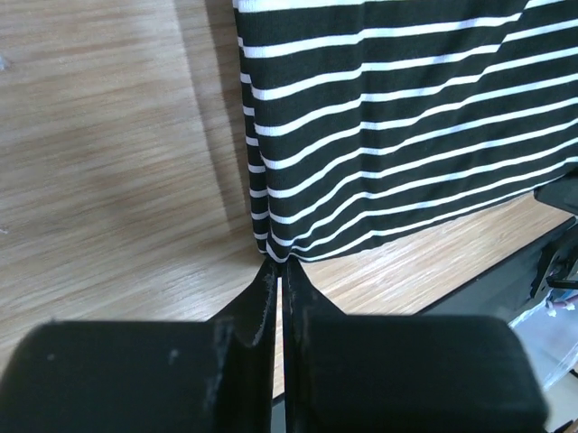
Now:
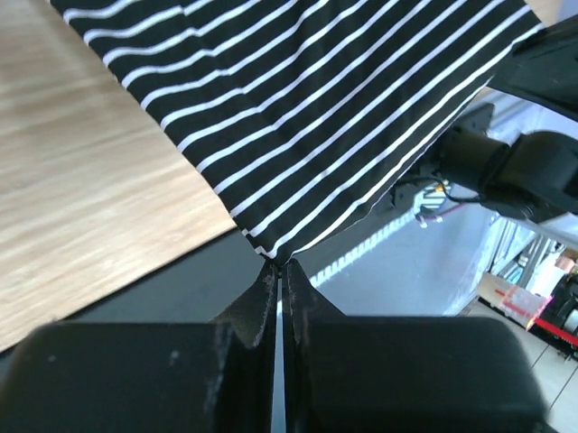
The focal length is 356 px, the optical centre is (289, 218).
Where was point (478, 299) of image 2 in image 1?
[570, 371]
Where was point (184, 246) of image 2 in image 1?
hidden
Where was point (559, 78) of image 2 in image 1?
out of view
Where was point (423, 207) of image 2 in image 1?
[557, 293]
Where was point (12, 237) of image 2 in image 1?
hidden
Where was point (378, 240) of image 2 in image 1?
hidden
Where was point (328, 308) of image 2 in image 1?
on the gripper
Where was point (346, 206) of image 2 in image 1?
moved
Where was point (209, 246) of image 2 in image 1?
hidden
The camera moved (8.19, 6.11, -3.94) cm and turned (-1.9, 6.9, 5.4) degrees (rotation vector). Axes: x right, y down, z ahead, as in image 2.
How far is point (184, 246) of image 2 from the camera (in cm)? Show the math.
Match in image 1: hidden, so can't triangulate
Estimated depth: about 26.3 cm
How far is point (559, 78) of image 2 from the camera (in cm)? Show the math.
Match in image 1: out of view, so can't triangulate
Estimated depth: about 15.8 cm
